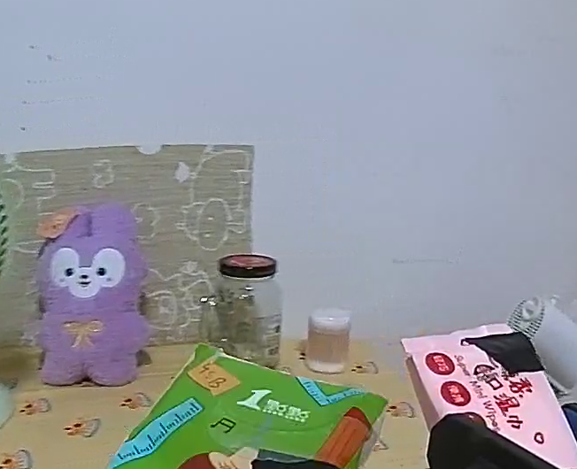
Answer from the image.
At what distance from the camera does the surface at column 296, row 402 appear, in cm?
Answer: 12.1 cm
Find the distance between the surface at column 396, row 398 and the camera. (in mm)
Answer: 629 mm
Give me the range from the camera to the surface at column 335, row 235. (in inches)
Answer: 31.7 in
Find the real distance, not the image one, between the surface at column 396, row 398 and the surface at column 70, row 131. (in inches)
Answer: 20.9 in
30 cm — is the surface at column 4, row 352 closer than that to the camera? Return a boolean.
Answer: false
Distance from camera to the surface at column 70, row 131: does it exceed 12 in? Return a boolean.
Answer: true
